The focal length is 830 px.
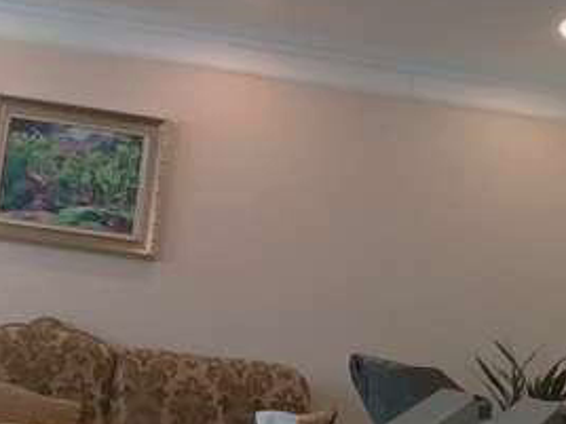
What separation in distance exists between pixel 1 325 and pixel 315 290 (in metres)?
1.359

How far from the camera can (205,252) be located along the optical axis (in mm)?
3585

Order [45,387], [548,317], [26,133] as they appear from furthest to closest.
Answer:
[548,317] → [26,133] → [45,387]

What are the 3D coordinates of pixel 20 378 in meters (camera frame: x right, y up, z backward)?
(-0.948, -0.611, -2.915)

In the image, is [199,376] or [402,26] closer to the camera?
[199,376]

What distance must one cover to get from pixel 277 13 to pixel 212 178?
0.806m

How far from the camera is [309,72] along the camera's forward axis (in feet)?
13.078

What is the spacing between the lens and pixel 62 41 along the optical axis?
3657 mm

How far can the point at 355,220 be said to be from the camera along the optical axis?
12.608ft

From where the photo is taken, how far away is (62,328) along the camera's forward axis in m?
3.139

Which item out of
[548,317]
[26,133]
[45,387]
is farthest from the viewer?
[548,317]

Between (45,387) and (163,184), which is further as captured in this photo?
(163,184)

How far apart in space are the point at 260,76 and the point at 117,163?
0.824 m

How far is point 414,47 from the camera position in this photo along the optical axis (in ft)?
13.287

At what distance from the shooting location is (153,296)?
3.458m

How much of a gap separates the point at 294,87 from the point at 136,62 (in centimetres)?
75.3

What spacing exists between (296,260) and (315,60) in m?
0.986

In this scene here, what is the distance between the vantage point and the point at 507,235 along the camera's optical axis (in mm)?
4059

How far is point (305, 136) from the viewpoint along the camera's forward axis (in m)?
3.894

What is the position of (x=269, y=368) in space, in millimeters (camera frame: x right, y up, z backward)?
(-60, -595, -3235)

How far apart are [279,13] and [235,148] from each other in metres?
0.643

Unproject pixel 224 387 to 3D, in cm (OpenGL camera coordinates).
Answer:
(-22.0, -65.1, -312.0)
